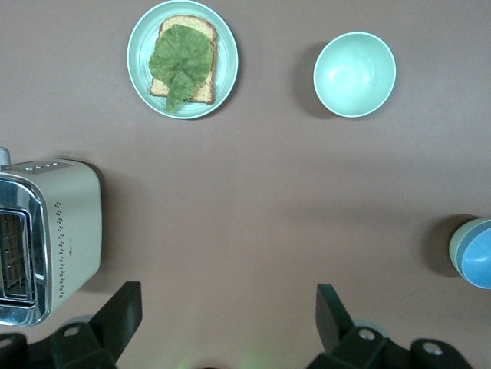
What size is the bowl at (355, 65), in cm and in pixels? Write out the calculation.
Real size ≈ 13.6 cm
Edge pixels: (354, 31), (354, 117)
Apparent size = 117 − 31 = 86 px
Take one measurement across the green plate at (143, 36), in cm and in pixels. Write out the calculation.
Real size ≈ 19.9 cm
Edge pixels: (126, 59), (238, 59)
Apparent size = 238 − 126 = 112 px
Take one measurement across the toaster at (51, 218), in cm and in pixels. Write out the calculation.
Real size ≈ 26.1 cm
Edge pixels: (51, 160), (51, 312)
Apparent size = 312 − 160 = 152 px
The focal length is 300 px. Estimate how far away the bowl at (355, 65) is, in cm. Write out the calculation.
Distance = focal length × real size ÷ apparent size = 300 × 13.6 ÷ 86 = 47.4 cm
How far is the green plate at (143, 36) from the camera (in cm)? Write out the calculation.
Distance = focal length × real size ÷ apparent size = 300 × 19.9 ÷ 112 = 53.3 cm
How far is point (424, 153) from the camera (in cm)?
56.5
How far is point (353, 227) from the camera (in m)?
0.601
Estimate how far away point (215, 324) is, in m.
0.662
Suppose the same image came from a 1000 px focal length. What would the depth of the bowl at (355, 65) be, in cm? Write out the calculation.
Distance = focal length × real size ÷ apparent size = 1000 × 13.6 ÷ 86 = 158.1 cm
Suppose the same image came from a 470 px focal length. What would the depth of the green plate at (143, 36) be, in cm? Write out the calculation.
Distance = focal length × real size ÷ apparent size = 470 × 19.9 ÷ 112 = 83.5 cm
